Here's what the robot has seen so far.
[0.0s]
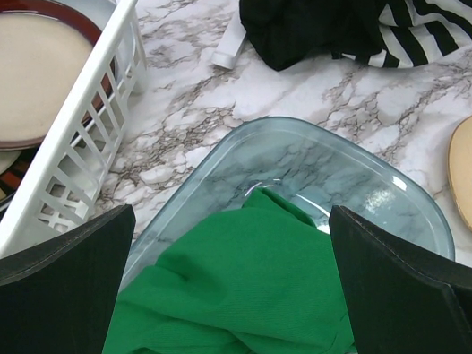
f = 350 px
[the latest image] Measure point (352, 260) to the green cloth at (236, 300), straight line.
I get 6.4 inches.
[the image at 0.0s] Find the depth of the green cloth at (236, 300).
10.4 inches.
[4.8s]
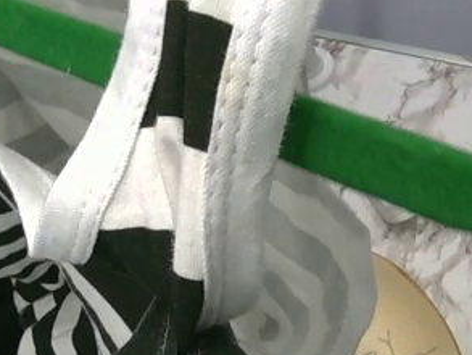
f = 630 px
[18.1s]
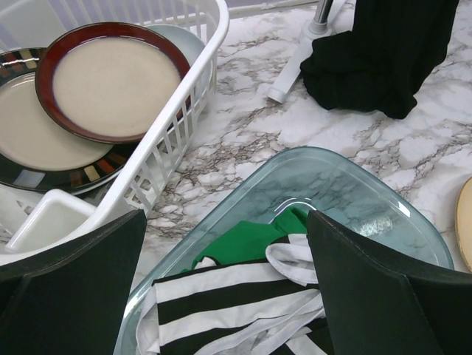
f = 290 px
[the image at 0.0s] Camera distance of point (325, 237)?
Approximately 12.4 inches.
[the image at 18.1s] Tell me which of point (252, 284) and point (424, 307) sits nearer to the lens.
That would be point (424, 307).
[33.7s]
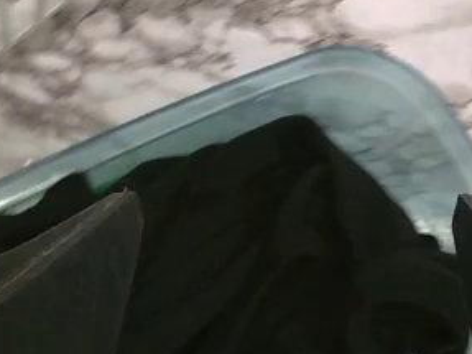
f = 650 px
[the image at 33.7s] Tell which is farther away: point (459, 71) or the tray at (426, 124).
The farther one is point (459, 71).
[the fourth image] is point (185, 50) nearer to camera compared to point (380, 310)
no
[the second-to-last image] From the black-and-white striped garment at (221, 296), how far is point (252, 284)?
It's about 1.3 inches.
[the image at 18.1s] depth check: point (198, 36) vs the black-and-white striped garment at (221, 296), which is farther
Probably point (198, 36).
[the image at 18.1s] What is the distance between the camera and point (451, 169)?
About 17.7 inches.
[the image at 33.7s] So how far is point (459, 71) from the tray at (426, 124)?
Around 4.8 inches.
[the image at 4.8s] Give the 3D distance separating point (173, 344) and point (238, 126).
Roughly 1.5 inches.
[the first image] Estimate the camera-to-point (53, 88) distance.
15.1 inches, roughly.
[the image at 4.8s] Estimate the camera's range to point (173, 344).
Somewhere near 4.2 inches.
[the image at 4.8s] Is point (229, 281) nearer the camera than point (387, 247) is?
yes
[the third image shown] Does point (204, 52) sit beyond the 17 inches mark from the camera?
no
